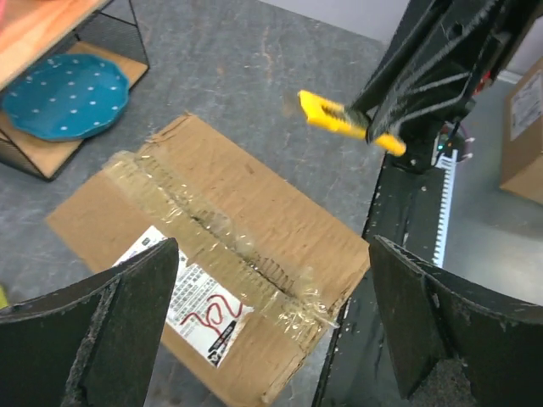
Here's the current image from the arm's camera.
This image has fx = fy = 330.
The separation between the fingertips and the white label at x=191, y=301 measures 15.9cm.
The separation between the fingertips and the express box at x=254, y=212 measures 18.2cm.
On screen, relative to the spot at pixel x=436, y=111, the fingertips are lower.
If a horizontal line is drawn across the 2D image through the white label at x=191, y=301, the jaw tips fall above it.
